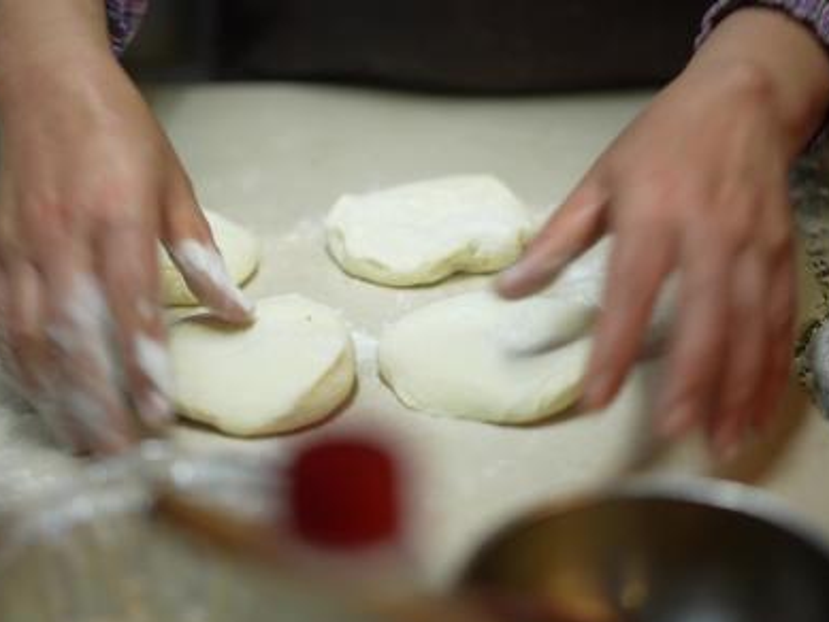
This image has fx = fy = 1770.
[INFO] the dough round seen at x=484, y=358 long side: 92mm
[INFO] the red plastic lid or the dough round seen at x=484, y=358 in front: The red plastic lid
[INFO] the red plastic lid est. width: 37mm
